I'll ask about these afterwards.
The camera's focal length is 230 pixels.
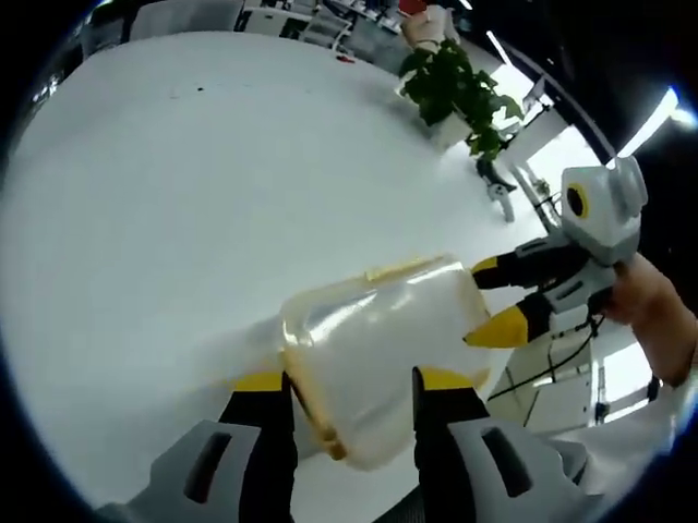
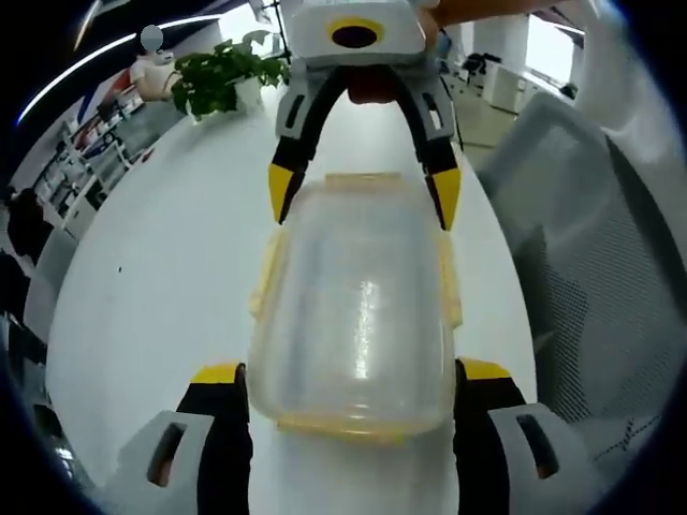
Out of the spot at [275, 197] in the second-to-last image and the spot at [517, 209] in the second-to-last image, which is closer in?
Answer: spot at [275, 197] in the second-to-last image
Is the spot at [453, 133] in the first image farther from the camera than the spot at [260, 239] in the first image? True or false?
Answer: True.
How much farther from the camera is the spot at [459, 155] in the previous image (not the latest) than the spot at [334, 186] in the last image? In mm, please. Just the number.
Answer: 408
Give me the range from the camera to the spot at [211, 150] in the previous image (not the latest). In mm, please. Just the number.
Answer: 200
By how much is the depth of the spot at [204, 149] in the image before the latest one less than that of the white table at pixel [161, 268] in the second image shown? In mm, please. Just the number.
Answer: 47
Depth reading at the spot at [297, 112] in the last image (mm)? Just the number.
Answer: 136
